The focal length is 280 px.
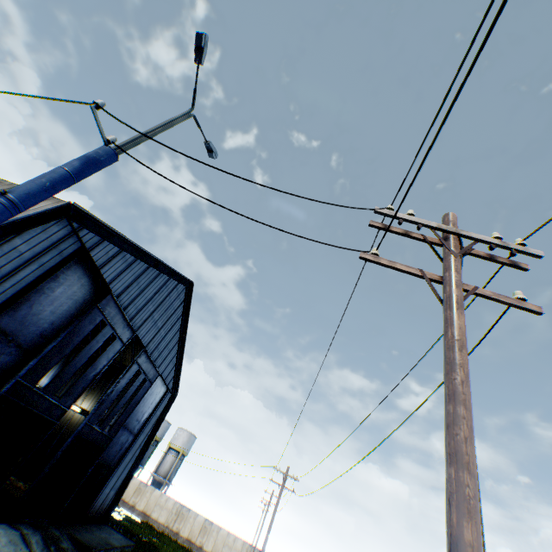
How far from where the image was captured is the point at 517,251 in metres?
3.94

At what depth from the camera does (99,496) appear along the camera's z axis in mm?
21906

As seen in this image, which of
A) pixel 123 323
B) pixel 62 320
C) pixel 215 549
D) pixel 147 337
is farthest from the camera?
pixel 215 549

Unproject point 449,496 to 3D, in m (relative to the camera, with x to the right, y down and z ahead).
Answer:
(1.30, 1.65, 2.06)

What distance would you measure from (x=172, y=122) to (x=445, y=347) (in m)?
5.17

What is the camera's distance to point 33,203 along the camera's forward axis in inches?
118

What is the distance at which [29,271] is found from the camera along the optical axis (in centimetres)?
1138

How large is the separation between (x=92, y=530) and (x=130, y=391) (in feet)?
33.6

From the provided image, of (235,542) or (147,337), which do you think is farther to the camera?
(235,542)

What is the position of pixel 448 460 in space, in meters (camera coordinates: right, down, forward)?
(1.39, 1.48, 2.22)

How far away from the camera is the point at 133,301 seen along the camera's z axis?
59.1 ft

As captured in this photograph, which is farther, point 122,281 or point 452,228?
point 122,281

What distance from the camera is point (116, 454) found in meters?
22.3

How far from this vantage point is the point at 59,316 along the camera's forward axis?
13891mm

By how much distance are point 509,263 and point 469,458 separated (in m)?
3.18

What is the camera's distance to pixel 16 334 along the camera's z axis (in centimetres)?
1221

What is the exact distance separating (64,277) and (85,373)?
6.19 m

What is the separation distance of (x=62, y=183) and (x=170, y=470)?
57804 millimetres

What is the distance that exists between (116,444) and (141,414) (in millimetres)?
2651

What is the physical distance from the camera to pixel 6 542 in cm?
1265

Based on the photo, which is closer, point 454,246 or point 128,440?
point 454,246

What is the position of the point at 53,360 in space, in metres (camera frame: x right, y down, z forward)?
(-11.02, 4.20, 13.64)

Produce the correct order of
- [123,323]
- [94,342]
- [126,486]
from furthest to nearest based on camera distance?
[126,486] > [123,323] > [94,342]
